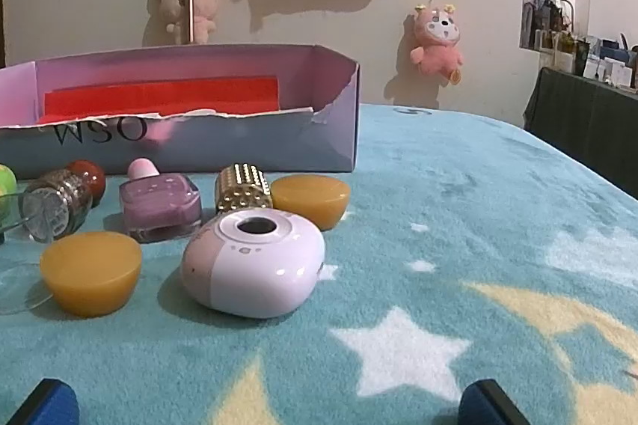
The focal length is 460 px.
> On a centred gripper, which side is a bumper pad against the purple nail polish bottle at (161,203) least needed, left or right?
right
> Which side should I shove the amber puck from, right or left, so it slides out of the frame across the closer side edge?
right
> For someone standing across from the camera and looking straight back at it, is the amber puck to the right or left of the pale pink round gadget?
right
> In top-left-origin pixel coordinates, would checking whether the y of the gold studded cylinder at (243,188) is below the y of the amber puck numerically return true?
yes
